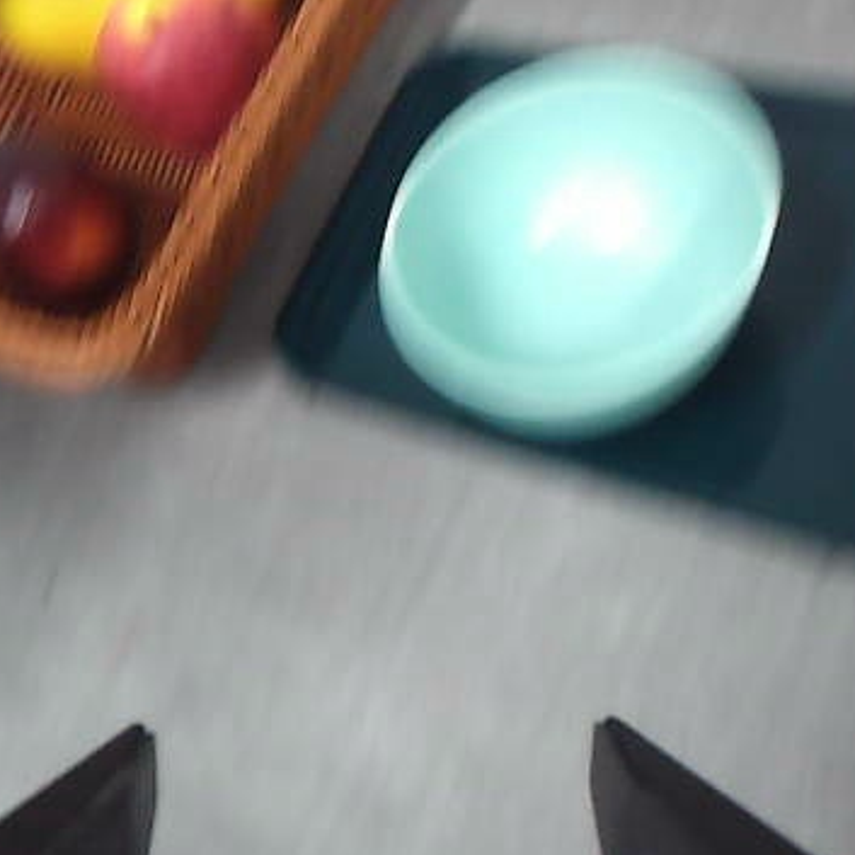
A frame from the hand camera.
Considering the plum and the basket @ (180, 233), the object farther from the gripper's fingertips is the plum.
To place the plum at the bowl @ (582, 233), the robot would have to move it horizontally to the right in the image.
